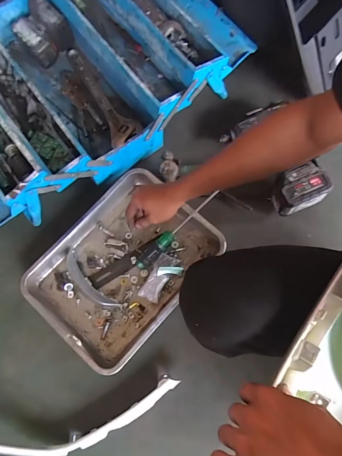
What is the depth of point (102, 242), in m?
0.665
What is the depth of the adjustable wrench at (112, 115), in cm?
80.7
